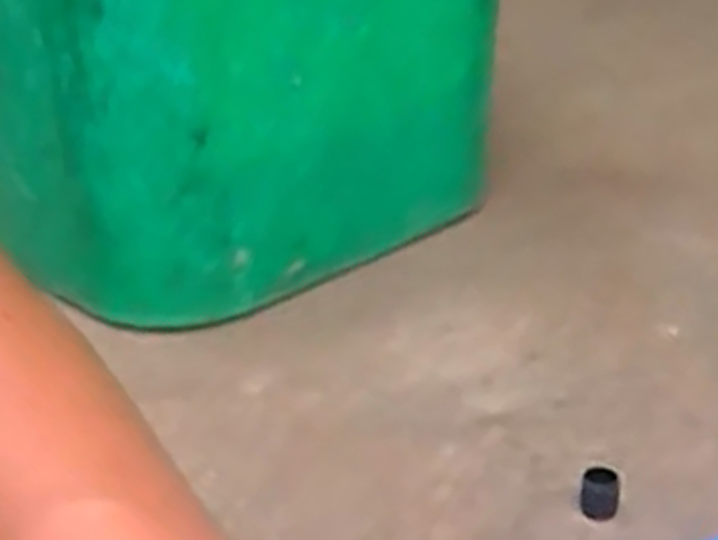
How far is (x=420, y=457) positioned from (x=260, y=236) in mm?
161

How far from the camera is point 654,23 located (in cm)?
117.9

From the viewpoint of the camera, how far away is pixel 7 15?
656 millimetres

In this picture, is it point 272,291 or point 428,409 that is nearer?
point 428,409

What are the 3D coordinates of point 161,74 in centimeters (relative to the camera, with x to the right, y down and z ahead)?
(-8.9, -8.7, 62.7)

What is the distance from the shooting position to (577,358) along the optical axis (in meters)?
0.644

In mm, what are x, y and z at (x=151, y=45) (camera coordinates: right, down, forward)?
(-92, -99, 621)

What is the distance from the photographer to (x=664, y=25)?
3.871ft

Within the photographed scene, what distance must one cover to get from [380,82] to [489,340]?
0.149 metres

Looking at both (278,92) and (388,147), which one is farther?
(388,147)

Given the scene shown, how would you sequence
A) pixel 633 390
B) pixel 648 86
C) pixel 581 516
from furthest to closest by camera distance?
pixel 648 86, pixel 633 390, pixel 581 516

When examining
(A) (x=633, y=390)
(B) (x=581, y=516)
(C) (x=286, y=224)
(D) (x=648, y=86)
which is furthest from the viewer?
(D) (x=648, y=86)

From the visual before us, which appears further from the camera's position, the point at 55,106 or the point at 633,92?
the point at 633,92

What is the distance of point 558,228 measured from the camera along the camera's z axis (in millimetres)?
808

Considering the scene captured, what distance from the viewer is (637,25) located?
3.866 ft

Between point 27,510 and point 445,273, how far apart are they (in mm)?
489

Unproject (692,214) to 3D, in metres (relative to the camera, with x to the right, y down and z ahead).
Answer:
(0.190, -0.032, 0.779)

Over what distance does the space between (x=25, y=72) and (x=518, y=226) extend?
12.01 inches

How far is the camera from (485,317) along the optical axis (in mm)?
701

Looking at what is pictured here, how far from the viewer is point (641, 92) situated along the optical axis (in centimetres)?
103.0

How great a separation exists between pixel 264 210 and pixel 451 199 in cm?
12.6

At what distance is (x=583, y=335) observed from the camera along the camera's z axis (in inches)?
26.47

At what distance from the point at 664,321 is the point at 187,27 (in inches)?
10.56
